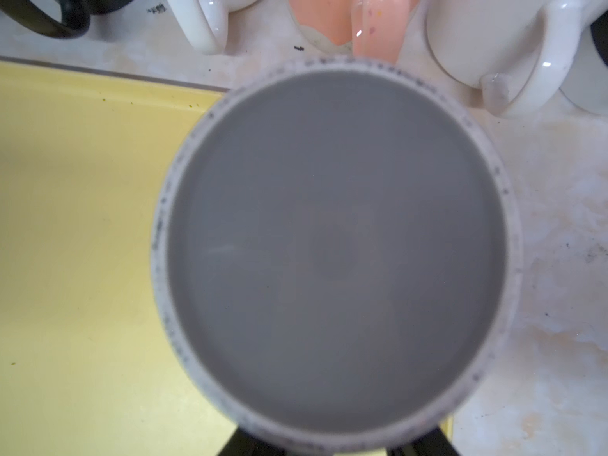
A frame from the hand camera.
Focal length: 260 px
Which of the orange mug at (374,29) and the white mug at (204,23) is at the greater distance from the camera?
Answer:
I think the white mug.
